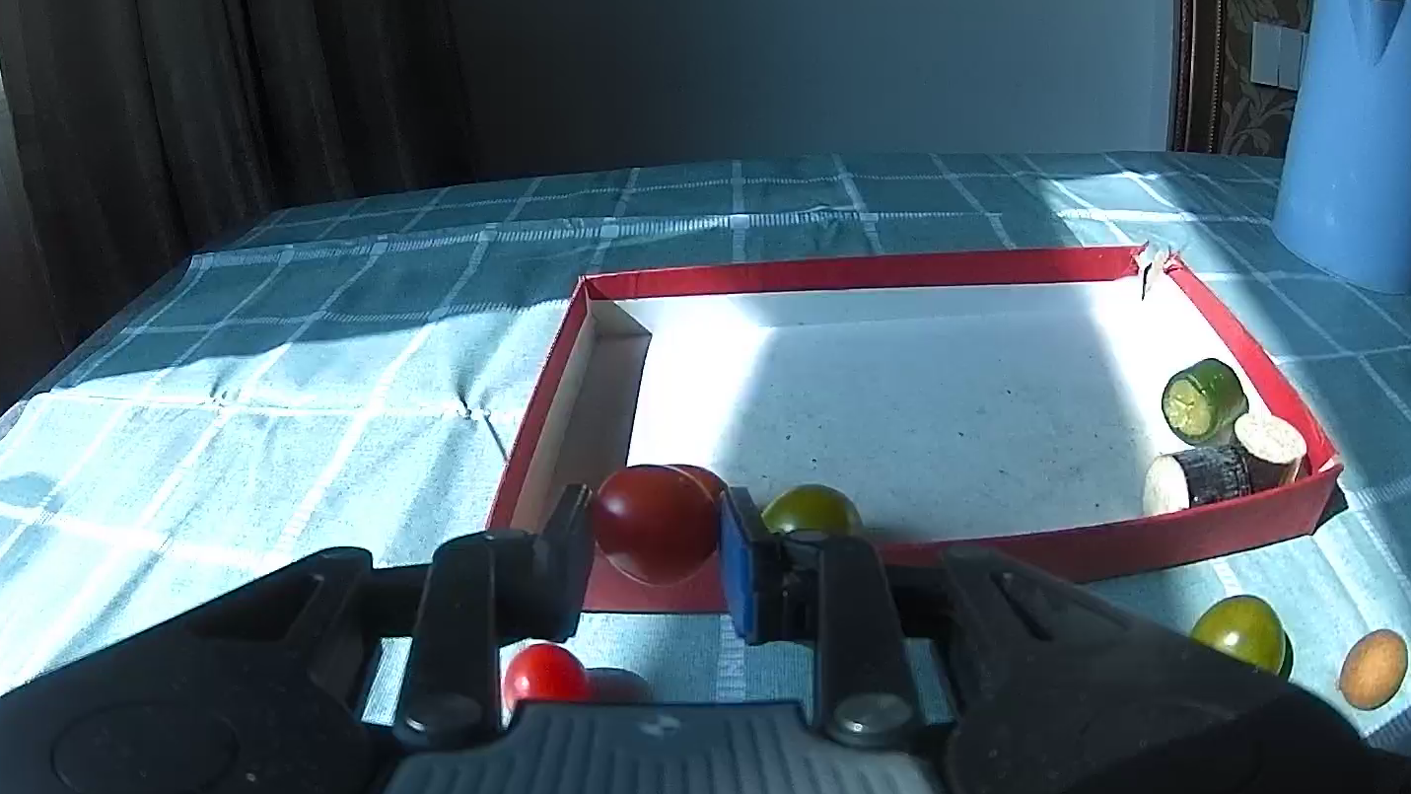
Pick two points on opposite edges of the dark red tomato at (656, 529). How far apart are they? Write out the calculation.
True span ≈ 2.4 cm
Opposite edges: (656, 466), (656, 584)
Apparent span = 584 - 466 = 118 px
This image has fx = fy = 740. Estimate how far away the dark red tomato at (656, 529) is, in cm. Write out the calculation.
Distance from the camera = focal length * true span / apparent span = 740 * 2.4 / 118 = 15.1 cm
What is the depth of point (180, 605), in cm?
23.1
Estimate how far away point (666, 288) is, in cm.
38.1
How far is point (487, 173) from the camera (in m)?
1.39
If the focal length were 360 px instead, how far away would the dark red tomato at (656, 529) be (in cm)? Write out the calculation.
Distance from the camera = focal length * true span / apparent span = 360 * 2.4 / 118 = 7.3 cm
